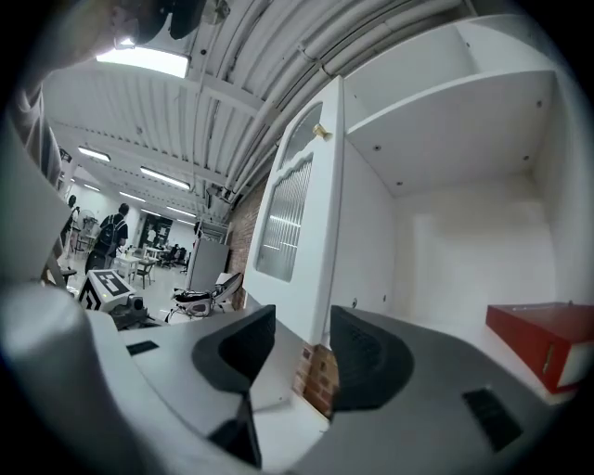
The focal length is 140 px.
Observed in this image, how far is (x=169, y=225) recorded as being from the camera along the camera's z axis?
4.119 meters

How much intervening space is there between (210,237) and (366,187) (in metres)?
3.182

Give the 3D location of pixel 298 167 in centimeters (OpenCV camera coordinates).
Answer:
(-0.4, -15.7, 29.9)

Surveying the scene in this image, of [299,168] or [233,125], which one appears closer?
[299,168]

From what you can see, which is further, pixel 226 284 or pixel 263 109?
pixel 226 284

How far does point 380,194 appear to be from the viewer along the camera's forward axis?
27.6 centimetres

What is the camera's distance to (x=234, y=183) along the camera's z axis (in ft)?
7.364

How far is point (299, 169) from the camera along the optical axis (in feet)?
0.971

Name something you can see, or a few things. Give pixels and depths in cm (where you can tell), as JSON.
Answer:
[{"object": "small brass knob", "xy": [322, 133], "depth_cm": 22.1}, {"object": "person", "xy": [112, 232]}]

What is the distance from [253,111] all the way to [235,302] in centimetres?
199.9

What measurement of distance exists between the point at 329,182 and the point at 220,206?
3.959 m

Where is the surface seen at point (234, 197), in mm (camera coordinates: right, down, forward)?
(-1280, -769, 2542)

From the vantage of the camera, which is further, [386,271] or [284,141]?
[284,141]

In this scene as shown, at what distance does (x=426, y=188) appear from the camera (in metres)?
0.261

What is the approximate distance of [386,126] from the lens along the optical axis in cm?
16.9

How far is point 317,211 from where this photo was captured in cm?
18.6

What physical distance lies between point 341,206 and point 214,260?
7.657 ft

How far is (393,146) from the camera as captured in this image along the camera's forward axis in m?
0.199
